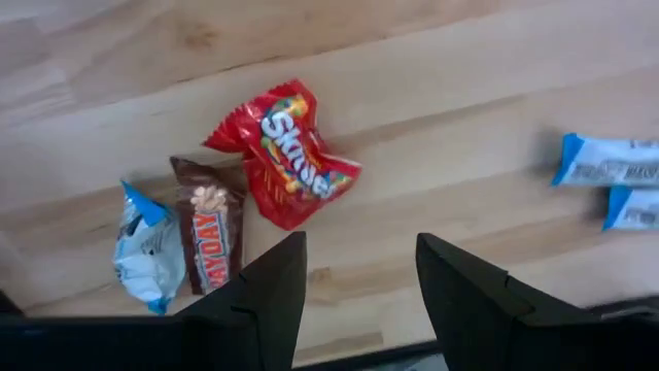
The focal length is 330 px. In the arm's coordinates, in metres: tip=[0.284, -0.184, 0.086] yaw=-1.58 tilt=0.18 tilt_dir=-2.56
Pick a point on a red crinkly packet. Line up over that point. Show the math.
Red crinkly packet: at (299, 176)
Going straight down, the gripper lands at: (334, 147)
Error right in the picture ≈ -0.020 m
Error up in the picture ≈ -0.007 m
Picture right, in the arm's axes = (cos(yaw), sin(yaw)) = (cos(-1.58), sin(-1.58)) = (-0.009, -1.000)
Picture up, in the arm's axes = (-sin(yaw), cos(yaw)) = (1.000, -0.009)
Move = error right * picture right + error up * picture up = -0.020 * (-0.009, -1.000) + (-0.007) * (1.000, -0.009) = (-0.007, 0.020) m
Goal = tip + move = (0.284, -0.184) + (-0.007, 0.020) = (0.277, -0.164) m
Length of the move = sqrt((-0.007)^2 + 0.020^2) = 0.021 m
Lined up before the move (within 0.02 m)? 0.021 >= 0.02, so no
